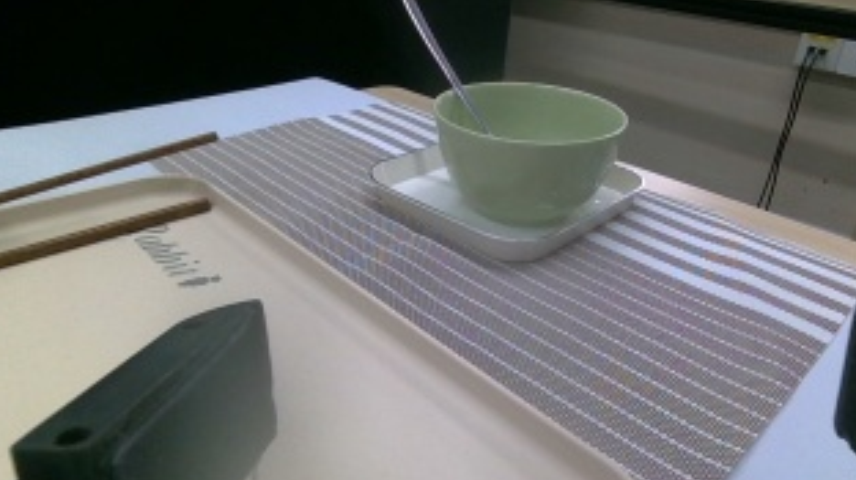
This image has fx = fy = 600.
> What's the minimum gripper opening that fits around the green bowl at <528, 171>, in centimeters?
10.2 centimeters
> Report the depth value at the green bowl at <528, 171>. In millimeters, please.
333 millimeters
